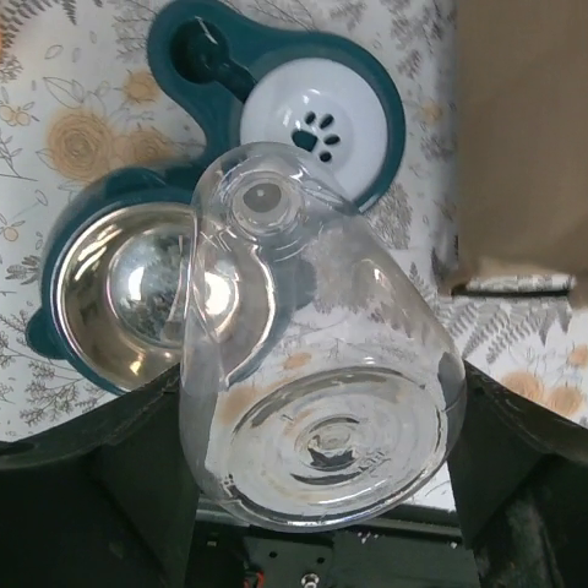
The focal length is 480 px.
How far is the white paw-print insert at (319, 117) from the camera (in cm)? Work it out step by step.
True span ≈ 8.9 cm
Edges: (256, 85), (386, 152)
Apparent span = √((386 − 256)² + (152 − 85)²) = 146 px
Distance = focal length × true span / apparent span = 480 × 8.9 / 146 = 29.3 cm
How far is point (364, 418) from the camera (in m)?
0.120
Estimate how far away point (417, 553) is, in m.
0.410
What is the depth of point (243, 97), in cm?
29.0
